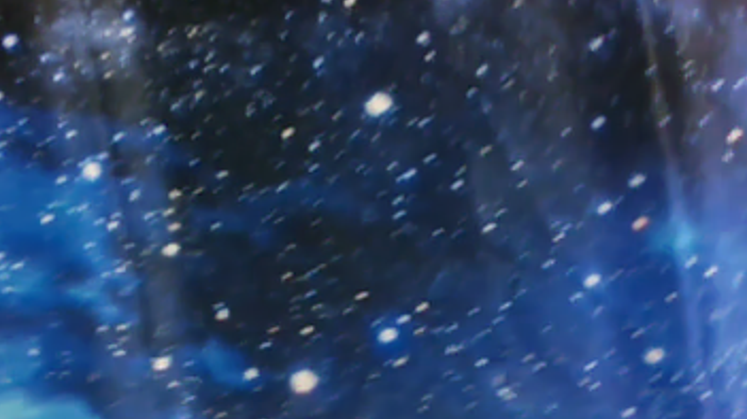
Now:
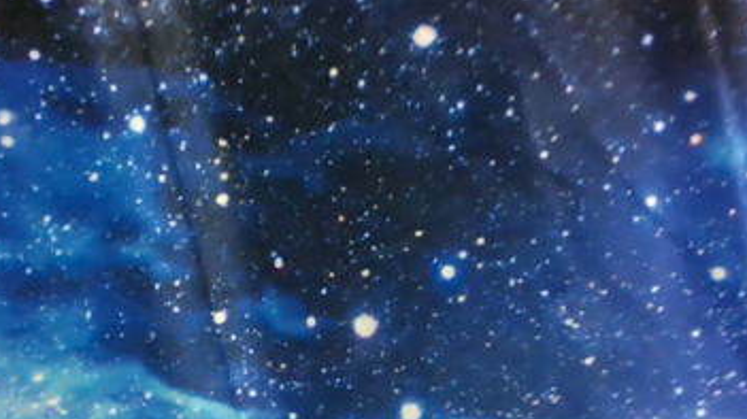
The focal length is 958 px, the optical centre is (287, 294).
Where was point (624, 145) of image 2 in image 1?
[568, 224]
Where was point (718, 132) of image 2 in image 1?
[663, 218]
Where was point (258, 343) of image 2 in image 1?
[198, 391]
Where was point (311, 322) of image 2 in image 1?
[251, 374]
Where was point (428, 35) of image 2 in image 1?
[382, 103]
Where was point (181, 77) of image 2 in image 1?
[137, 128]
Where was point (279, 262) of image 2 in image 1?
[223, 314]
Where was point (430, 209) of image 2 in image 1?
[375, 272]
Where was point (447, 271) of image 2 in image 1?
[387, 334]
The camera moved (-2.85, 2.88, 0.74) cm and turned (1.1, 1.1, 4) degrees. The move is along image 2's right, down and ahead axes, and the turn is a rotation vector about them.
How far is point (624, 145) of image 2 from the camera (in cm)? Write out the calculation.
In image 1: (568, 224)
Lens distortion: small
With the camera's turn undone = (568, 224) rotated by (-1.1, -1.1, -4) degrees = (543, 224)
Parallax in x = 543 - 624 = -81 px
Pixels from centre = 543 - 287 = 256 px
Depth = (focal length * move right - pixels from centre * move ahead) / parallax = (958 * (-2.85) - 256 * 0.74) / (-81) = (-2730.3 - 189.44) / (-81) = -2919.74 / (-81) = 36.0 cm
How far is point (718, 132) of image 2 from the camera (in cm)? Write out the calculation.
In image 1: (663, 218)
Lens distortion: small
With the camera's turn undone = (663, 218) rotated by (-1.1, -1.1, -4) degrees = (636, 212)
Parallax in x = 636 - 718 = -82 px
Pixels from centre = 636 - 287 = 349 px
Depth = (focal length * move right - pixels from centre * move ahead) / parallax = (958 * (-2.85) - 349 * 0.74) / (-82) = (-2730.3 - 258.26) / (-82) = -2988.56 / (-82) = 36.4 cm
